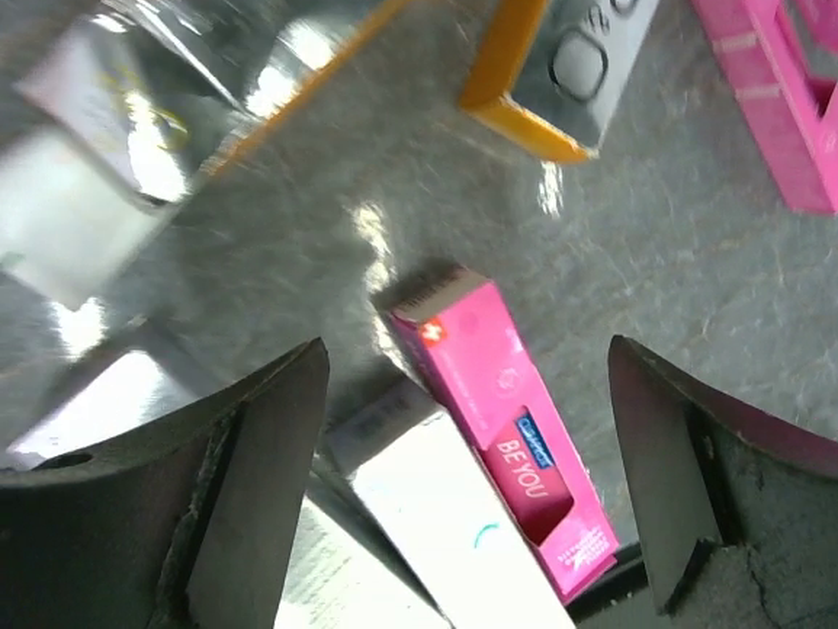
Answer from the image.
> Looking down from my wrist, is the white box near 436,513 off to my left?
yes
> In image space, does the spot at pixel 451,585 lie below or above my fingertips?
below
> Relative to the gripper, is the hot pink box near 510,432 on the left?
no
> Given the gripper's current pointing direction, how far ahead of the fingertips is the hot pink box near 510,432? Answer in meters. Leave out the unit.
0.025
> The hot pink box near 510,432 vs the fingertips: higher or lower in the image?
lower
